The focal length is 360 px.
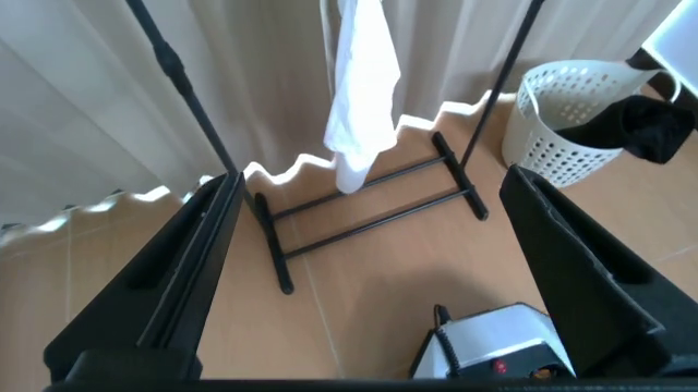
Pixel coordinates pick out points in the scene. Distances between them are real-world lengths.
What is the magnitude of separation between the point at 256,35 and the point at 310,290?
808mm

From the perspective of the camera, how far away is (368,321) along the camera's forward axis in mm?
1164

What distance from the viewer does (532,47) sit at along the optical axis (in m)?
1.31

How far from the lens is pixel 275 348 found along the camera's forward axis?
44.68 inches

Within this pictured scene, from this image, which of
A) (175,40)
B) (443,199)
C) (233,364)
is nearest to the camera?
(175,40)

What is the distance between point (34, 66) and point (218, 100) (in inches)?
16.00

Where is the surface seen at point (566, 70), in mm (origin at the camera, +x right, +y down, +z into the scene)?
(786, -450, 1251)

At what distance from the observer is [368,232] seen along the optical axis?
1.31m

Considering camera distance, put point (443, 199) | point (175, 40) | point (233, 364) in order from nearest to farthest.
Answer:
point (175, 40) < point (233, 364) < point (443, 199)

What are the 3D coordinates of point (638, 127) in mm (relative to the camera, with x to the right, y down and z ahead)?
(872, -205, 1047)

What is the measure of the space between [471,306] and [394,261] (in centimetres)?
29.2

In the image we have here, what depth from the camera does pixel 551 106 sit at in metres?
1.40

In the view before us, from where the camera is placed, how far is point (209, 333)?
1166 millimetres

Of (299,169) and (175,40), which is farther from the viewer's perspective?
(299,169)

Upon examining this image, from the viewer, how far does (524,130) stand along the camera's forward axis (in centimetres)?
118.0

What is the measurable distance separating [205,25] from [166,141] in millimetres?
414

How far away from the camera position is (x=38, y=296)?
1279 millimetres

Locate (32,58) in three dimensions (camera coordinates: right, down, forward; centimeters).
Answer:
(-64.3, -28.5, 72.8)

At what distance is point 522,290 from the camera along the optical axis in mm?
1186

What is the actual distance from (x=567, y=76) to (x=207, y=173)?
4.489ft

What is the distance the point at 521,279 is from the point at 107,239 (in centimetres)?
153.7

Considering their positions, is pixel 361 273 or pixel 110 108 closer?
pixel 110 108
